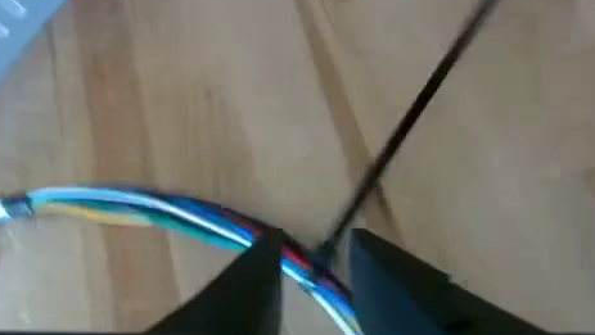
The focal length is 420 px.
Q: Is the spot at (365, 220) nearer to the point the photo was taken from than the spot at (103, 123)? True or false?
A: True.
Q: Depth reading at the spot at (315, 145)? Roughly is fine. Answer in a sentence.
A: The depth is 170 mm.
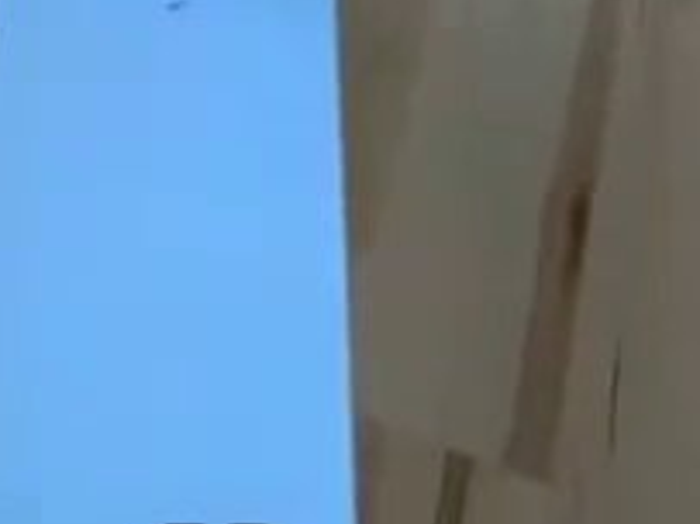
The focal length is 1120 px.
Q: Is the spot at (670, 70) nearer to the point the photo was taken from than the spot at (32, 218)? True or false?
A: False.
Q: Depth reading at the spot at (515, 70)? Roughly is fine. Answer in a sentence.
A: The depth is 284 mm.
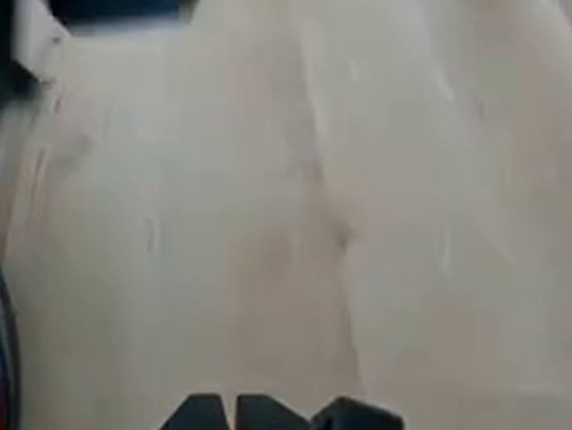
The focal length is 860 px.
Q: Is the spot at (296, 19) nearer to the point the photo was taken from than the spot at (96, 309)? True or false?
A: False.
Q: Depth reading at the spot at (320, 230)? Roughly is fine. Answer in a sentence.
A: The depth is 235 mm.
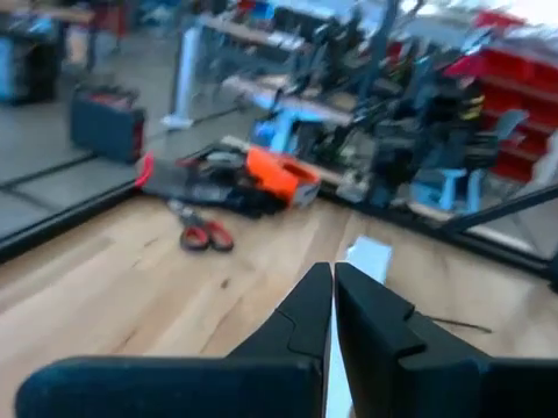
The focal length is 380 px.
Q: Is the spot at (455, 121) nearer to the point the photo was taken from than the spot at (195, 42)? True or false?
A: True.
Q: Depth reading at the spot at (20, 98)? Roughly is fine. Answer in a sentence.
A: The depth is 3522 mm.
